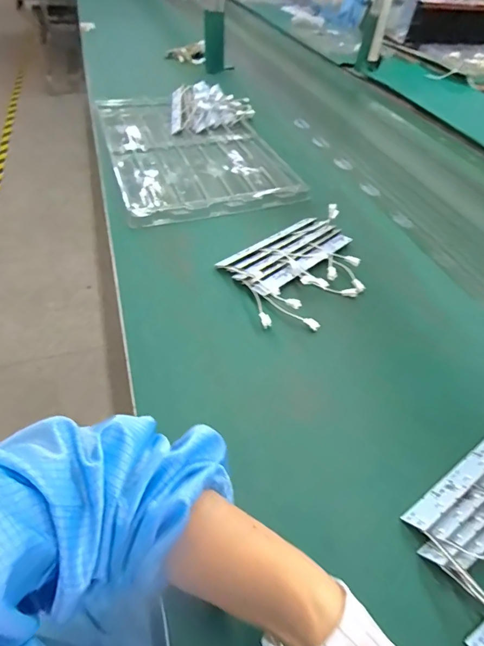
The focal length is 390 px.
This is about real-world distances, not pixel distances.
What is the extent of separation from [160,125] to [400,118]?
0.620 m

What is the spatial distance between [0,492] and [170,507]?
9.6 cm

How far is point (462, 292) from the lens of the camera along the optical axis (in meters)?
0.546

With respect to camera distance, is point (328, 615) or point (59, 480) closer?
point (328, 615)

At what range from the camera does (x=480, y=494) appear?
0.338 m

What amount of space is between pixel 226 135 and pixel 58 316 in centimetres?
89.8

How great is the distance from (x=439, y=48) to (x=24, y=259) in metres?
1.778

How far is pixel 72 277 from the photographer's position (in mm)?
1610

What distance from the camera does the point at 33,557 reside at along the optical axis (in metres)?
0.215

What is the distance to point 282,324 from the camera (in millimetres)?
482

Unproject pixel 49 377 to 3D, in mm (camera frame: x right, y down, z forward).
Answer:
(-649, 184, 1308)

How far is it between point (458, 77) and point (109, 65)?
109.3 centimetres

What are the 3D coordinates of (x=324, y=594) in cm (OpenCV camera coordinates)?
(4.7, 15.3, 21.9)

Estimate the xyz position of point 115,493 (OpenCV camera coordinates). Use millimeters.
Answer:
(-86, 115, 261)

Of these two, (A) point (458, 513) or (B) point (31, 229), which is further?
(B) point (31, 229)

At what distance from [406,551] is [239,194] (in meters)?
0.564

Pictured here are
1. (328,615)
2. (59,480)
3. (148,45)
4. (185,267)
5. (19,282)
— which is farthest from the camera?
(19,282)

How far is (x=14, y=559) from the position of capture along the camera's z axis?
0.632 ft

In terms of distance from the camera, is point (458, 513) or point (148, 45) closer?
point (458, 513)

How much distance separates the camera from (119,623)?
0.405 meters

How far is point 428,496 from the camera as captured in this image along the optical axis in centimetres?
34.7

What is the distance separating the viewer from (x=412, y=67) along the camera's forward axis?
1.337m

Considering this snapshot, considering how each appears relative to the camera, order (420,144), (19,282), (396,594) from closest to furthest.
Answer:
(396,594) < (420,144) < (19,282)
